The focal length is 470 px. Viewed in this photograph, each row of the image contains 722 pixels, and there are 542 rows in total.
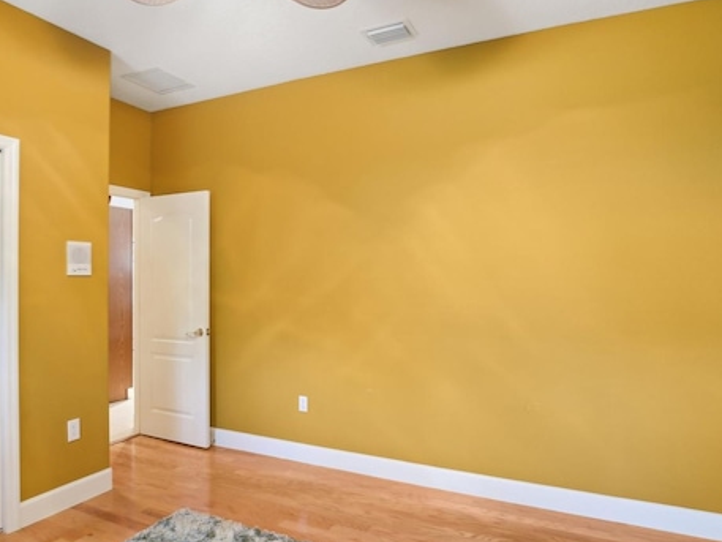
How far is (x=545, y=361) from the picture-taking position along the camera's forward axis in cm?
285

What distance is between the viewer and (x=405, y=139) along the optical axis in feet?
10.6

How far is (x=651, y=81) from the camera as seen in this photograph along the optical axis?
8.67ft

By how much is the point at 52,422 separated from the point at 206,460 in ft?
3.82

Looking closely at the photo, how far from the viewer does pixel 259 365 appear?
375 cm

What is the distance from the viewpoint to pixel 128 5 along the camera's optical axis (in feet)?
8.42

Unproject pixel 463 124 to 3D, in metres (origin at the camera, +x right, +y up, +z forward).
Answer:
(0.66, 0.95, 3.07)

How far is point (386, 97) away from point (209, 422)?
287 cm

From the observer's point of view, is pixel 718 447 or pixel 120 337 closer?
pixel 718 447

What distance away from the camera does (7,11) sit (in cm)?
256

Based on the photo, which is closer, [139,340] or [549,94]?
[549,94]

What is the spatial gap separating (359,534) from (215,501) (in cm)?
96

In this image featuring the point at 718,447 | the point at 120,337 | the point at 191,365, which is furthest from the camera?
the point at 120,337

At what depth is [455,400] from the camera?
308cm

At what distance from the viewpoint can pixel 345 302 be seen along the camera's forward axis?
3.43 metres

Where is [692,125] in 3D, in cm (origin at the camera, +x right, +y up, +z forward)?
(177, 78, 256)

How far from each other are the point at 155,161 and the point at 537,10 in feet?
10.7

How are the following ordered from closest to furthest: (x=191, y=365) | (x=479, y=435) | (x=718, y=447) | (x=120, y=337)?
1. (x=718, y=447)
2. (x=479, y=435)
3. (x=191, y=365)
4. (x=120, y=337)

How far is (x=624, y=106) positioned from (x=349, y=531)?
2.81m

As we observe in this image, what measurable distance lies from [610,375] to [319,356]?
1903 millimetres

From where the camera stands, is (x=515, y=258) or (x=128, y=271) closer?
(x=515, y=258)

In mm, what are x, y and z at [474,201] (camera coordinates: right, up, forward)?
(722, 444, 3033)

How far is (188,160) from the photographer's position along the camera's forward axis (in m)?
4.05
